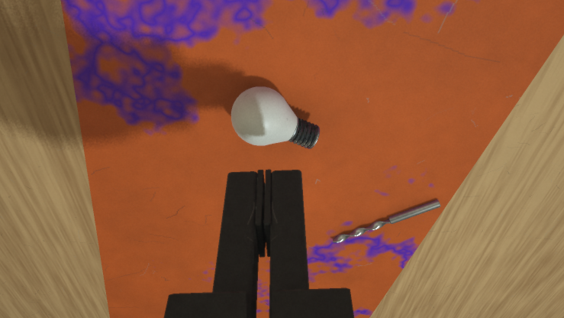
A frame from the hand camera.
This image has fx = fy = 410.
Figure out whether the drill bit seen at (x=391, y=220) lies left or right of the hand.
Right.
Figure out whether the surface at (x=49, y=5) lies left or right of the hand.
Left.
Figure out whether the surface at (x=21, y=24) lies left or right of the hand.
Left.
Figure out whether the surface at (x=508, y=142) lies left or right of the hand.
Right.
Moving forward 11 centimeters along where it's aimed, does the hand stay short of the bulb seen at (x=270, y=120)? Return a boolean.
False
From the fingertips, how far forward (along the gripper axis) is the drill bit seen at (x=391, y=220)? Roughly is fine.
7 centimeters.
